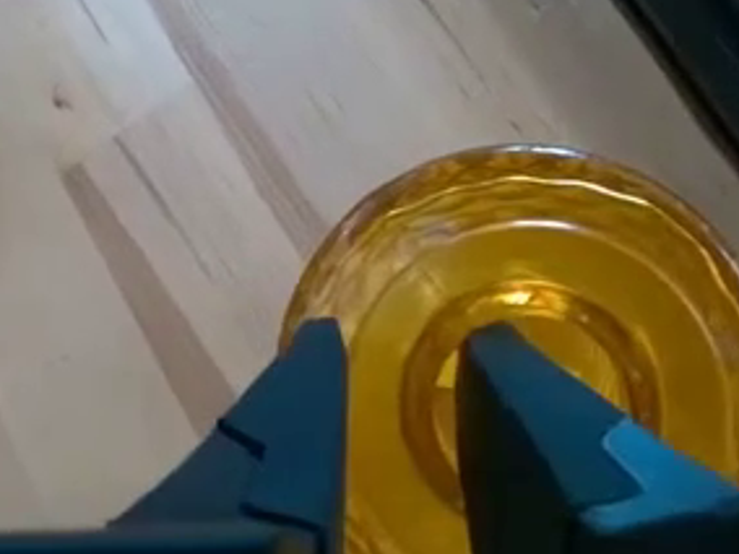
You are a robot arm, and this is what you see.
**Question:** Camera distance of point (16,211)?
Options: 2.7 inches | 12.4 inches | 4.5 inches | 7.5 inches
**Answer:** 7.5 inches

**Question:** Compute the depth of point (81,401) in camera coordinates.
Options: 3.5 inches | 0.8 inches | 7.4 inches | 1.7 inches
**Answer:** 7.4 inches

**Question:** For this image, determine the depth of point (649,45).
Options: 6.9 inches | 13.8 inches | 9.7 inches
**Answer:** 6.9 inches

**Question:** Estimate depth: point (217,227).
Options: 3.4 inches | 7.3 inches | 0.7 inches | 1.5 inches
**Answer:** 7.3 inches

**Question:** Work out whether point (370,308) or point (170,193) is the more distant one.
Options: point (370,308) | point (170,193)
**Answer:** point (170,193)

**Question:** Estimate how far from the lens point (467,45) is.
Options: 3.5 inches | 7.1 inches
**Answer:** 7.1 inches

**Question:** Find the real distance, not the image one, between point (16,211) and point (467,45).
Options: 1.0 inches | 4.3 inches | 8.8 inches | 2.1 inches
**Answer:** 4.3 inches

